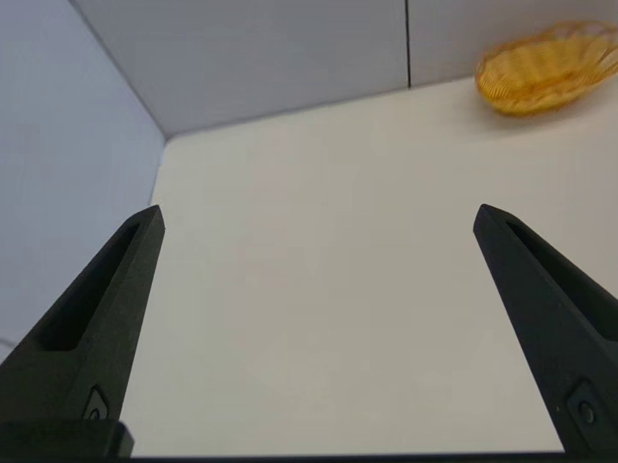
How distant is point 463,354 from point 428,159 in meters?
0.259

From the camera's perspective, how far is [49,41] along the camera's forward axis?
47.6 centimetres

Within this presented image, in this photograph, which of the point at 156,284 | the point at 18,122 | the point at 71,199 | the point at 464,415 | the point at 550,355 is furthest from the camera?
the point at 156,284

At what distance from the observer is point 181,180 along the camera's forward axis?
64.1cm

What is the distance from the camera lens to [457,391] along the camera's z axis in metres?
0.389

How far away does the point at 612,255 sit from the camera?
428mm

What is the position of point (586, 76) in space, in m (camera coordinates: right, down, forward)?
(0.346, -0.194, 0.529)

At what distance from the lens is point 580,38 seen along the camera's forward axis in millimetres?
553

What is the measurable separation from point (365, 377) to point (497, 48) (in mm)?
476

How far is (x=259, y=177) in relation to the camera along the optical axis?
1.985ft

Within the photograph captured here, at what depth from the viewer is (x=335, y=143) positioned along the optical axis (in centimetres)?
60.8

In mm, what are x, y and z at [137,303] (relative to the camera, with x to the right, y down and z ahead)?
(-41, 17, 97)

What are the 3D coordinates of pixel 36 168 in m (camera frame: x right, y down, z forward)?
(-0.295, -0.069, 0.436)

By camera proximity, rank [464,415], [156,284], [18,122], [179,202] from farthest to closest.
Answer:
1. [179,202]
2. [156,284]
3. [18,122]
4. [464,415]

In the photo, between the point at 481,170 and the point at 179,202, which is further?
the point at 179,202

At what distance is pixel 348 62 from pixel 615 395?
595 mm

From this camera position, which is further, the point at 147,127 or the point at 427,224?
the point at 147,127

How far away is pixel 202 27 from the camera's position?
0.556 metres

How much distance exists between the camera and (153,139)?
2.162 ft

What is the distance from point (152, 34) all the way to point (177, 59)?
1.82 inches

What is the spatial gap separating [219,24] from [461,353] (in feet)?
1.641

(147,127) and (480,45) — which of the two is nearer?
(480,45)

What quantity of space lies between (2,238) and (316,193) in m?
0.358
